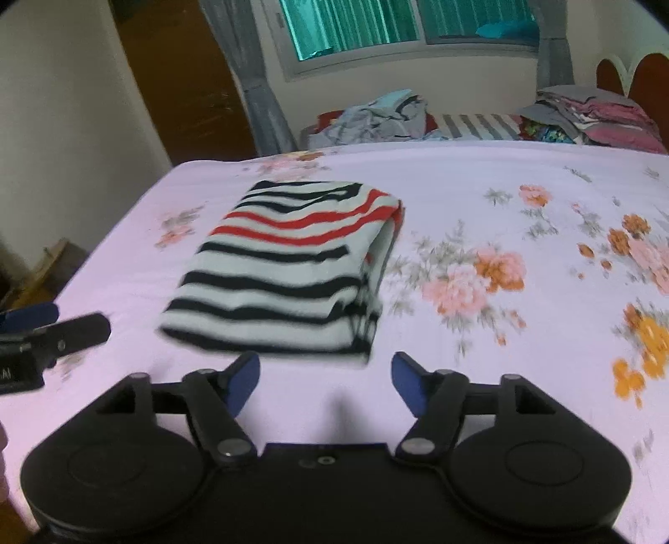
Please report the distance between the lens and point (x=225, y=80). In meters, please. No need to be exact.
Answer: 1.56
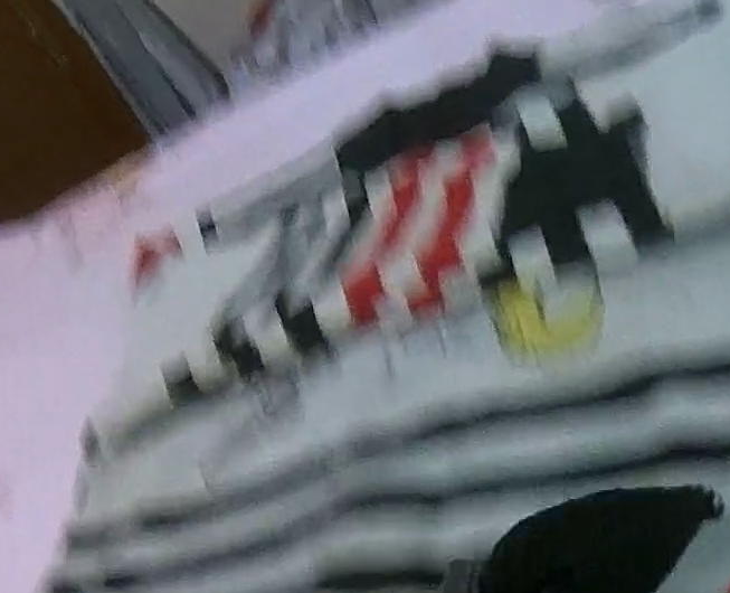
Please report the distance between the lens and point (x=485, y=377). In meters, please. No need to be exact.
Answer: 0.35
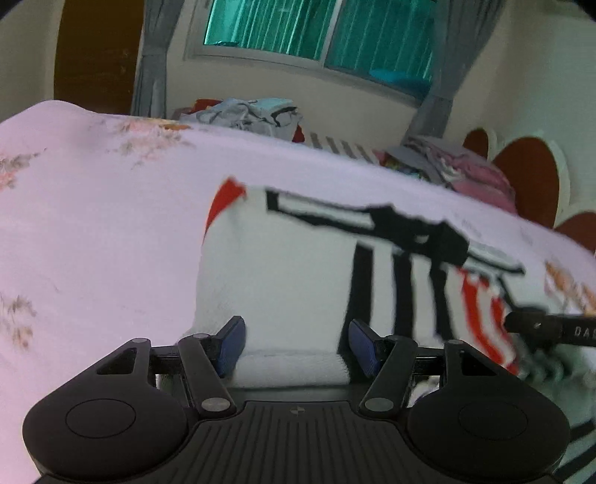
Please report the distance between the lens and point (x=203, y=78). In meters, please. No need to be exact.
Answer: 1.36
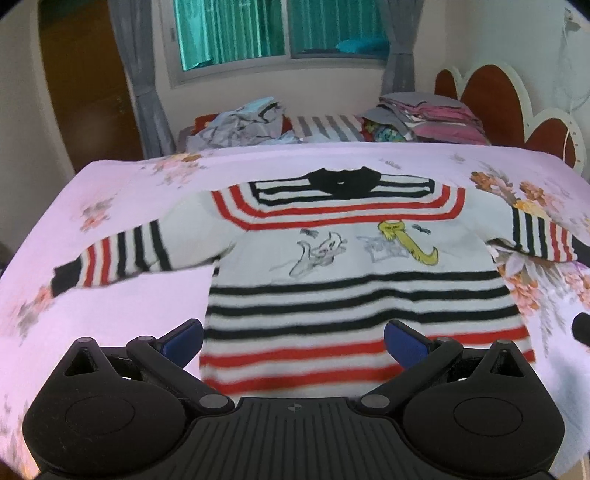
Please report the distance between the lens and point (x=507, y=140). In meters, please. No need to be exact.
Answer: 1.07
